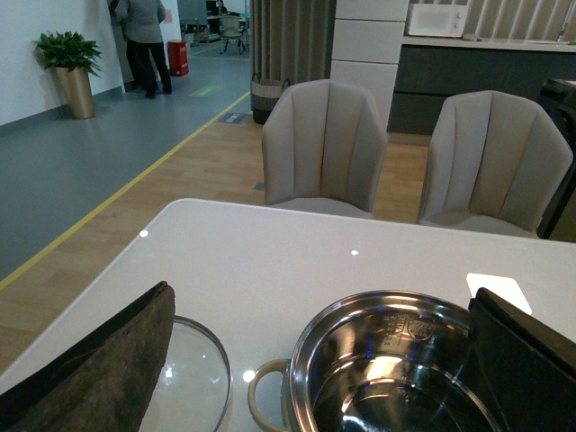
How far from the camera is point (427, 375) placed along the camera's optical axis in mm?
400

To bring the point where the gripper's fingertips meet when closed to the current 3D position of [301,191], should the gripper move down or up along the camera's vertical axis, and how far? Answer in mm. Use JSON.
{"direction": "up", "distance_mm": 150}

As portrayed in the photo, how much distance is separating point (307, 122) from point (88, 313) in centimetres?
106.7

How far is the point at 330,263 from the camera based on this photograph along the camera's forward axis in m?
0.687

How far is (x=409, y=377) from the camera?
1.332ft

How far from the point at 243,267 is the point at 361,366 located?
1.070ft

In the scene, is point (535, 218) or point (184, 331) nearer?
point (184, 331)

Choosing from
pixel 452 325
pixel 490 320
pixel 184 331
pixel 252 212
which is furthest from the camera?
pixel 252 212

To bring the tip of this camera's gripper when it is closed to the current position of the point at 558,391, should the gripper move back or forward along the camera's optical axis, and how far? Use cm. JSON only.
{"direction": "back", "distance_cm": 3.0}

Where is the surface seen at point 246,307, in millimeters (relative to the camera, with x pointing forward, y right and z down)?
(584, -67, 139)

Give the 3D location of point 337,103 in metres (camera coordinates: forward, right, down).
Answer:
(1.366, 0.193, -0.447)

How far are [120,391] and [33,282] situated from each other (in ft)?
6.863

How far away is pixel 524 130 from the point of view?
125.0cm

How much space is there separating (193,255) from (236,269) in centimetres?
9.7

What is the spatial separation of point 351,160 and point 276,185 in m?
0.313

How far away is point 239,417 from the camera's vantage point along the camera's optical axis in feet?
1.390

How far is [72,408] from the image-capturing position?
0.060 meters

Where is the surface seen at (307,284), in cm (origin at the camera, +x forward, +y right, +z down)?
(63.6, 3.6, 11.2)

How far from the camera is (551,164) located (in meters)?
1.222

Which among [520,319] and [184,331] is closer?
[520,319]

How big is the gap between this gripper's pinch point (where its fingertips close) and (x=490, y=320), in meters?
0.044

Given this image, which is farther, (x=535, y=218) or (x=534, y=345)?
(x=535, y=218)

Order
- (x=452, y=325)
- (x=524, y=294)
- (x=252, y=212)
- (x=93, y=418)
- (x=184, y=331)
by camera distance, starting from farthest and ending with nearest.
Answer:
(x=252, y=212) → (x=524, y=294) → (x=184, y=331) → (x=452, y=325) → (x=93, y=418)

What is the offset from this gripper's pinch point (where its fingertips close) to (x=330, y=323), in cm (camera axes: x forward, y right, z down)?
(27.3, 3.7, 8.5)

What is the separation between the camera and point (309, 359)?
13.51 inches

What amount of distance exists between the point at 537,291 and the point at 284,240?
0.473 m

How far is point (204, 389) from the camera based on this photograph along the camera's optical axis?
45.4 centimetres
